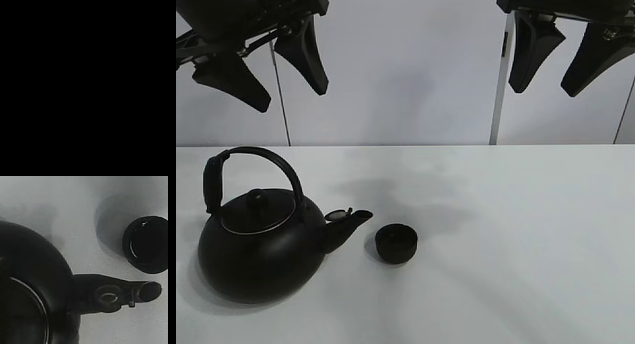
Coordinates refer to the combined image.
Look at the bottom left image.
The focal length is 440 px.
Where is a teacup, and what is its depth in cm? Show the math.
Location: (151, 243)
Endpoints: (150, 216), (150, 273)
Span in pixels = 273 − 216 = 57 px
Actual span ≈ 4.5 cm
Depth = focal length × actual span / span in pixels = 440 × 4.5 / 57 = 34.7 cm
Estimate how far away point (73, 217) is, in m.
0.35
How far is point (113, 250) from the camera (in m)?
0.36
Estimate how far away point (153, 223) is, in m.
0.35
